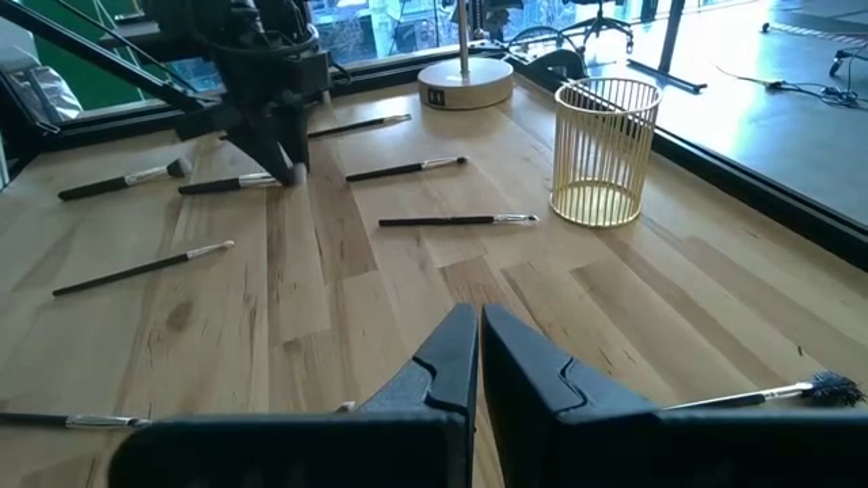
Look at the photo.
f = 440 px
Prompt: Measure the sideways offset of the dark-handled brush seen at (833, 391) from the jaws. (in inches) Answer in JSON. Count left as positive.
Response: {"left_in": -7.7}

Prompt: What is the projected distance from the fingertips to the dark-handled brush seen at (833, 391) along the approach direction in inches? Answer in JSON.
Response: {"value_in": 3.7}

Prompt: Which way, up or down in the wrist camera picture, should the jaws move so they point straight at the dark-handled brush seen at (833, 391)? Answer in JSON.
Response: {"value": "down"}

